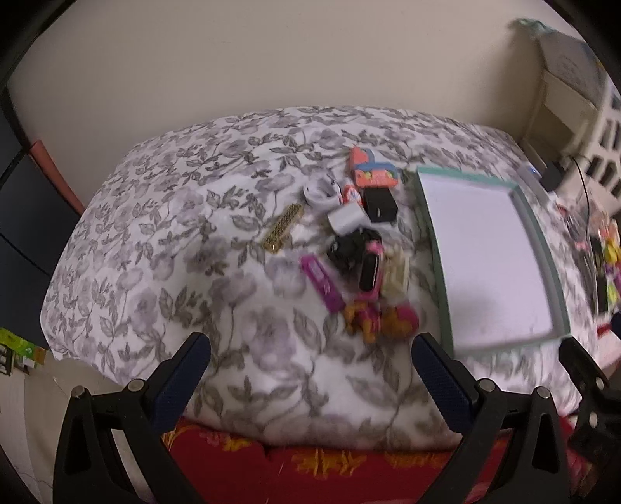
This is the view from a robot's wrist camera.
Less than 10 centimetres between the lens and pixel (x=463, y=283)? no
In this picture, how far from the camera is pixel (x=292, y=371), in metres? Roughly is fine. approximately 0.24 metres
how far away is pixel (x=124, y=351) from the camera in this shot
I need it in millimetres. approximately 261 millimetres
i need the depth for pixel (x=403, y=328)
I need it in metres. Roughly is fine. approximately 0.22 metres
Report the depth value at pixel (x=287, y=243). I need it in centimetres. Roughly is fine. approximately 32 centimetres
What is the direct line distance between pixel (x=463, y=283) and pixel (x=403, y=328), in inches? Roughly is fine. approximately 5 inches
